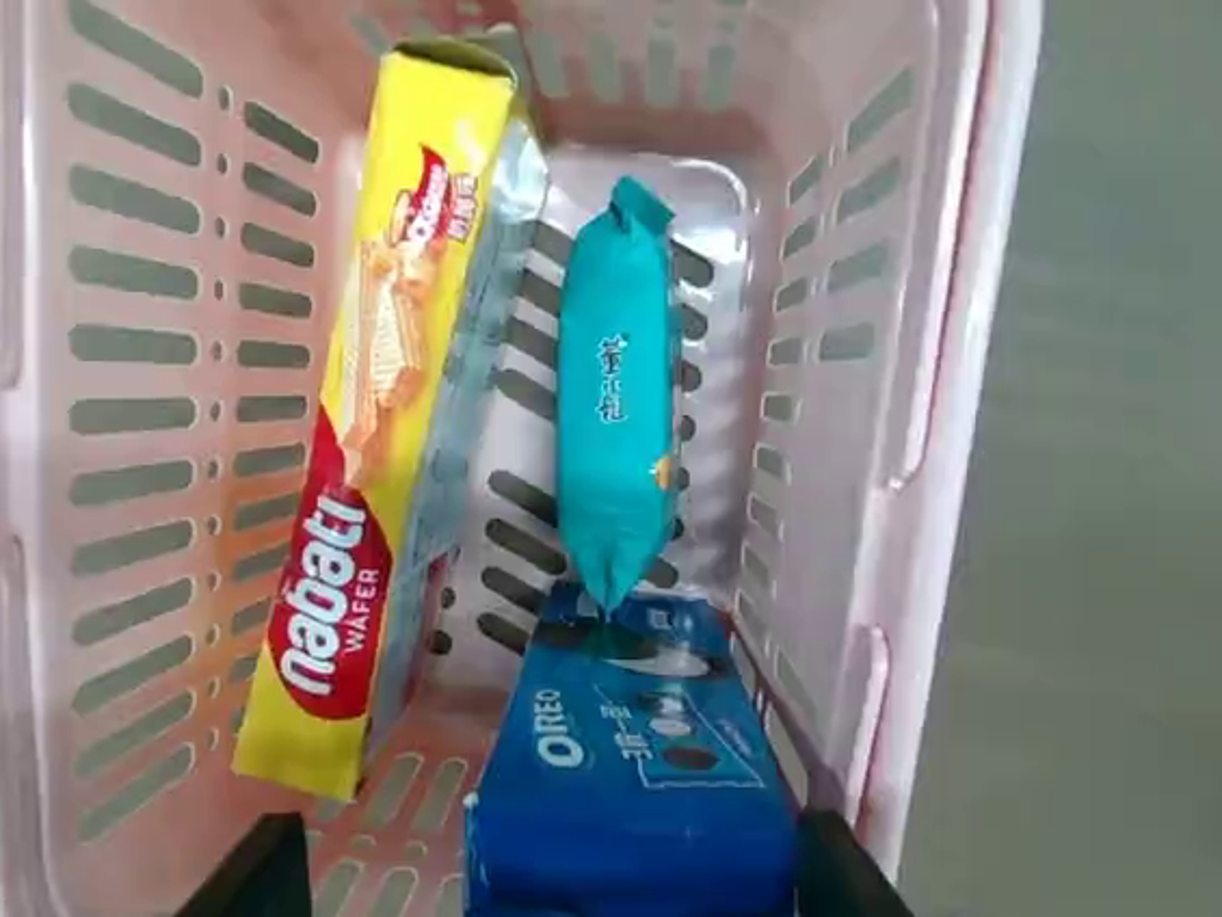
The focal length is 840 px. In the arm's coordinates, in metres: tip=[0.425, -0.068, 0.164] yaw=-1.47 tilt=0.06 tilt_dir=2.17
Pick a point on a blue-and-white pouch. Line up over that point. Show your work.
Blue-and-white pouch: at (636, 809)
Spot straight below the gripper: (560, 816)
Error right in the image ≈ 0.014 m
Error up in the image ≈ 0.006 m
Image right, in the arm's axes = (cos(yaw), sin(yaw)) = (cos(-1.47), sin(-1.47)) = (0.101, -0.995)
Image up, in the arm's axes = (-sin(yaw), cos(yaw)) = (0.995, 0.101)
Move = error right × image right + error up × image up = 0.014 × (0.101, -0.995) + 0.006 × (0.995, 0.101) = (0.007, -0.013) m
Target = tip + move = (0.425, -0.068) + (0.007, -0.013) = (0.432, -0.081) m
Length of the move = √(0.007² + (-0.013)²) = 0.015 m
Lined up to begin with (within 0.02 m)? 0.015 < 0.02, so yes
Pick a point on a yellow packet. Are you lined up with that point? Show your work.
Yellow packet: at (390, 507)
Spot straight below the gripper: (560, 816)
Error right in the image ≈ -0.051 m
Error up in the image ≈ 0.049 m
Image right, in the arm's axes = (cos(yaw), sin(yaw)) = (cos(-1.47), sin(-1.47)) = (0.101, -0.995)
Image up, in the arm's axes = (-sin(yaw), cos(yaw)) = (0.995, 0.101)
Move = error right × image right + error up × image up = -0.051 × (0.101, -0.995) + 0.049 × (0.995, 0.101) = (0.044, 0.056) m
Target = tip + move = (0.425, -0.068) + (0.044, 0.056) = (0.469, -0.012) m
Length of the move = √(0.044² + 0.056²) = 0.071 m
Lined up (within 0.02 m)? 0.071 ≥ 0.02, so no
